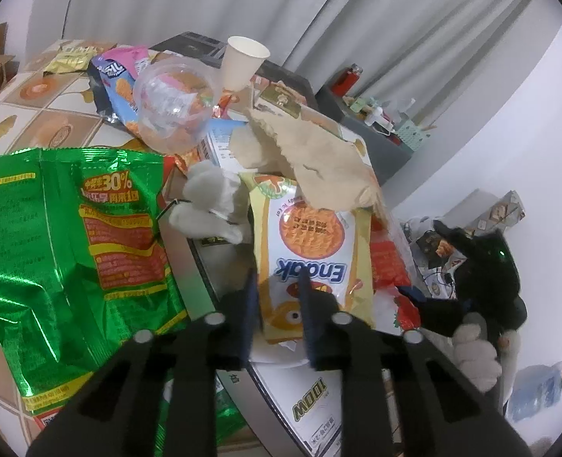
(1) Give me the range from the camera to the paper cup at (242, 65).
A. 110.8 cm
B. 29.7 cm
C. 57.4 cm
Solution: B. 29.7 cm
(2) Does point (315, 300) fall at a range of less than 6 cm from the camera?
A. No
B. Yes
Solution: A. No
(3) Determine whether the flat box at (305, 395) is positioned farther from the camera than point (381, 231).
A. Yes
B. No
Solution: B. No
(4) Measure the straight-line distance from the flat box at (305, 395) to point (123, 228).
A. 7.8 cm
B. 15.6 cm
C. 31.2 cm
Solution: B. 15.6 cm
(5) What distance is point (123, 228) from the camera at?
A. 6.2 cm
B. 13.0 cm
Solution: B. 13.0 cm
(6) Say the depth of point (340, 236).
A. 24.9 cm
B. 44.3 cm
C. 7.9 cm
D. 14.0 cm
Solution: D. 14.0 cm
